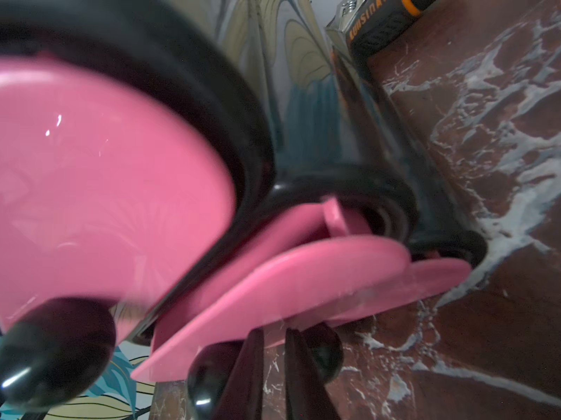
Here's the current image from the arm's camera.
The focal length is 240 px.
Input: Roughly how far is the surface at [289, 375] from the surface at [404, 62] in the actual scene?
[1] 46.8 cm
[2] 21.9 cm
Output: 2
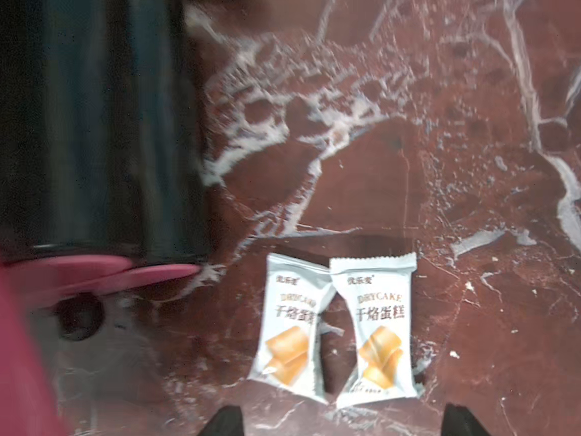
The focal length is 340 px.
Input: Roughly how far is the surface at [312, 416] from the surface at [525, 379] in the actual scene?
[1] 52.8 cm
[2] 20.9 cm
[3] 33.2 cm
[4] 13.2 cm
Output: 4
